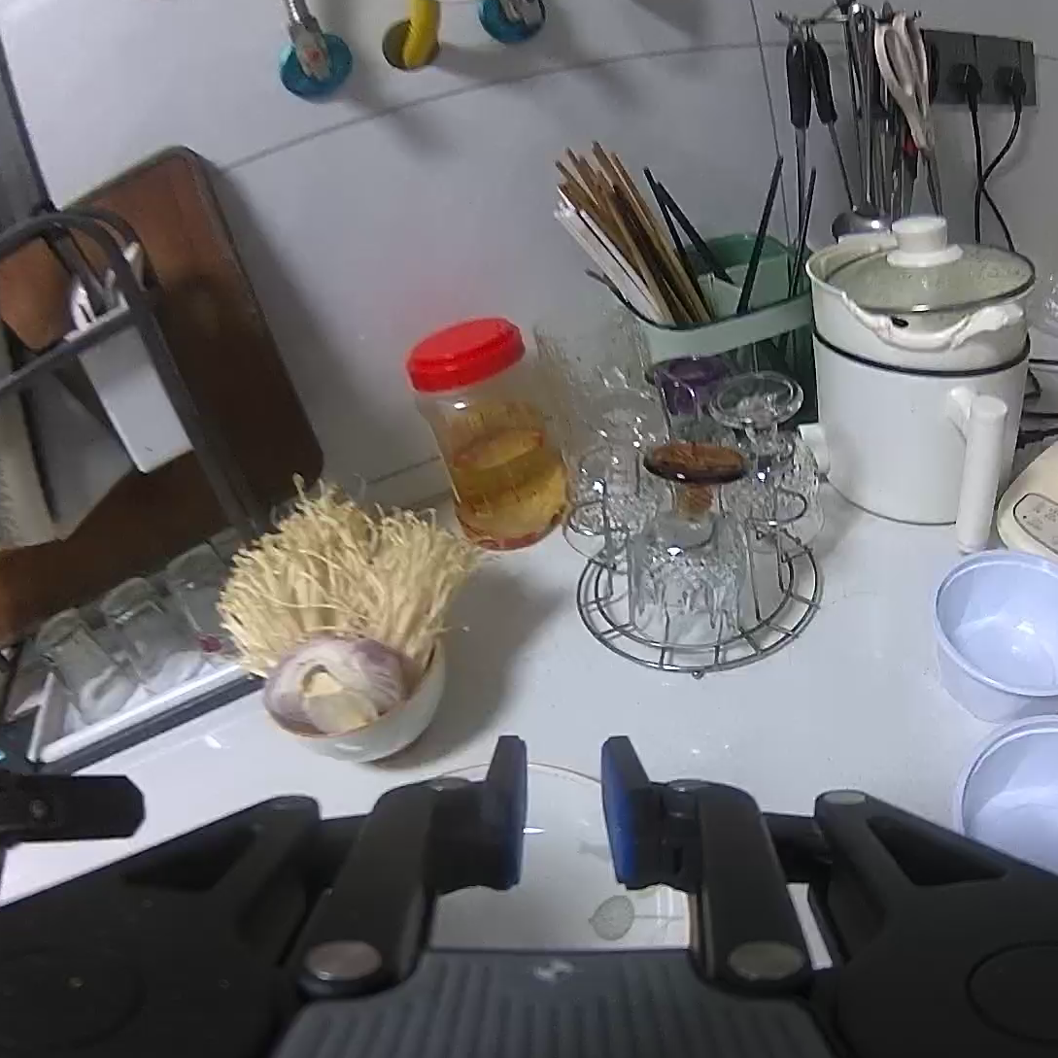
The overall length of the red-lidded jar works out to 19 cm.
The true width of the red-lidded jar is 9 cm.
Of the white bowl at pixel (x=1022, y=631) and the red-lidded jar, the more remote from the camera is the red-lidded jar.
